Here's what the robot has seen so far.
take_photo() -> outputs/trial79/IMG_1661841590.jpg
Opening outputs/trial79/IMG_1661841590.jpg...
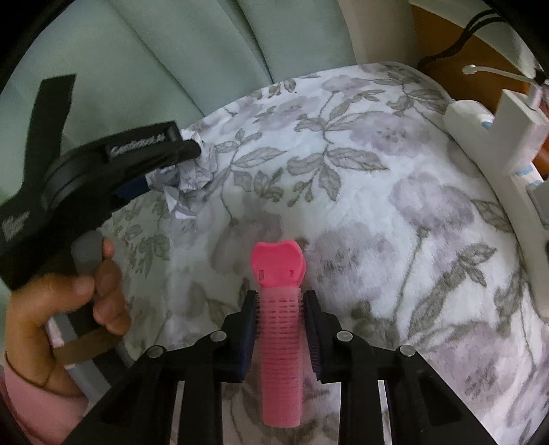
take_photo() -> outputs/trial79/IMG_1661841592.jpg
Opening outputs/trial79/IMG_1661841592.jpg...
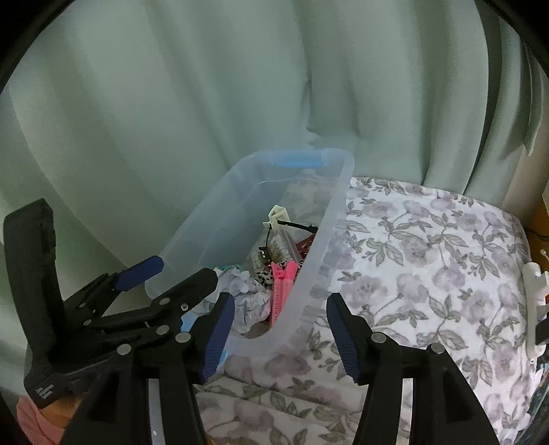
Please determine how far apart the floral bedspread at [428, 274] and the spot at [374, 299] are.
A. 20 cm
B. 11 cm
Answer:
B
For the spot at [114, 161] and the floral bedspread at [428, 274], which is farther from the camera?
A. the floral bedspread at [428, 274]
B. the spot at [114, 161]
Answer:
A
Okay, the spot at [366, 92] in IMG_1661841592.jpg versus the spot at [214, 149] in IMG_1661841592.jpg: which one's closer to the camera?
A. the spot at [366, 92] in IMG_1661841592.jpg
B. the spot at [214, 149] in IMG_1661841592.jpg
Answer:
A
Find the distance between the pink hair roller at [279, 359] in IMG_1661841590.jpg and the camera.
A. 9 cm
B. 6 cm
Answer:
A
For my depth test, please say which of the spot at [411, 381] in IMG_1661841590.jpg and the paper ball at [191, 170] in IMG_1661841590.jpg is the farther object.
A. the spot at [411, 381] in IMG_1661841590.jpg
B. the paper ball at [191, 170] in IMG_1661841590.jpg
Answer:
B
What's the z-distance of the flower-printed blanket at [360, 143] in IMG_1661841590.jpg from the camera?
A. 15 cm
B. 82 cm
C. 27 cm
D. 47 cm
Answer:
A
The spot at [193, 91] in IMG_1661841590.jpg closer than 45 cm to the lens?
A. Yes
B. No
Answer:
A
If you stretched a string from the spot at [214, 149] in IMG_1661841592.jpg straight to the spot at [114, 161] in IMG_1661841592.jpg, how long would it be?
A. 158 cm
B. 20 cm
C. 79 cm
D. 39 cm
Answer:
B
